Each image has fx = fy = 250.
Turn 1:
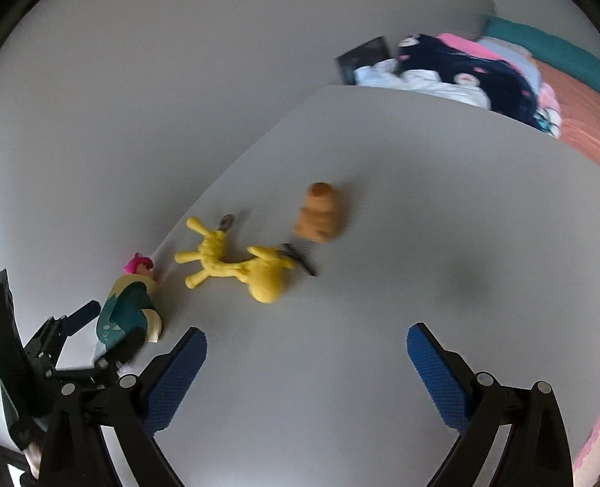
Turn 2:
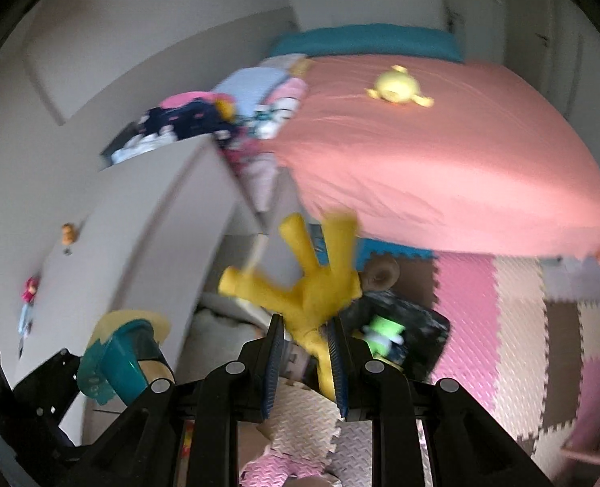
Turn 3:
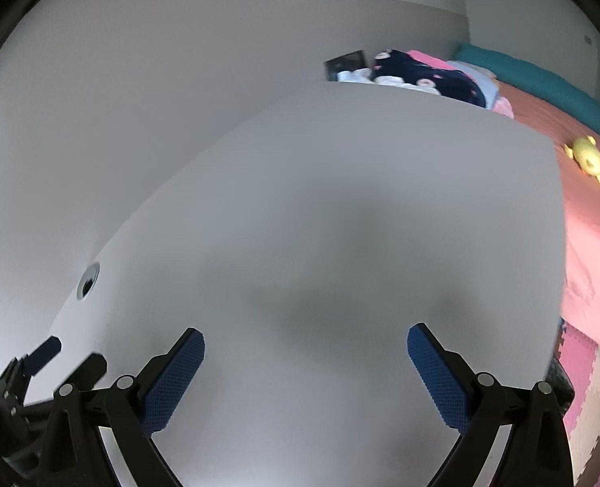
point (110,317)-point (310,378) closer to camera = point (310,378)
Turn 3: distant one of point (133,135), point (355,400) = point (133,135)
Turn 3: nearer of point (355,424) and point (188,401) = point (355,424)
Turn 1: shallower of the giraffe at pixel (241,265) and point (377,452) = point (377,452)
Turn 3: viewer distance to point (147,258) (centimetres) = 25.0
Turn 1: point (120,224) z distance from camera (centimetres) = 25.8
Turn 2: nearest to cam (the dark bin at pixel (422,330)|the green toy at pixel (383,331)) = dark bin
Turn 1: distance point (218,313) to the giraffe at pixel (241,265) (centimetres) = 5.3
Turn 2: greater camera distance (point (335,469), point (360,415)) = point (335,469)
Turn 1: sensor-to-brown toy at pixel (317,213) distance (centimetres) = 17.2
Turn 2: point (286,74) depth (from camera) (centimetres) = 96.3
